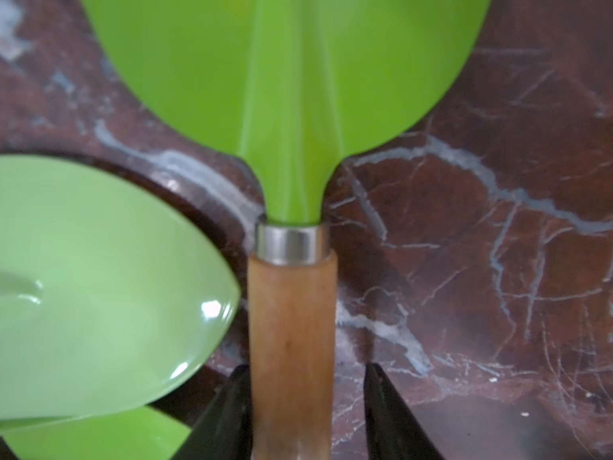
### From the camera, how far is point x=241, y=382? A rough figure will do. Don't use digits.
nine centimetres

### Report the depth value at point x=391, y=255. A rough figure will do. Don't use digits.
eight centimetres

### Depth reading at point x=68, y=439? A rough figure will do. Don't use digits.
eleven centimetres

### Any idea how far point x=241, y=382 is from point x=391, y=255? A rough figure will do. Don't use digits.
six centimetres

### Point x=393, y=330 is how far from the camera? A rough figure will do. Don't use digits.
nine centimetres

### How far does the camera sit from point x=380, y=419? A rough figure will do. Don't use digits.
seven centimetres

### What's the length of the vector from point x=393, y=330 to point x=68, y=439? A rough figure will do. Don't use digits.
fourteen centimetres

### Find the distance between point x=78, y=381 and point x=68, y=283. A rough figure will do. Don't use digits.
three centimetres

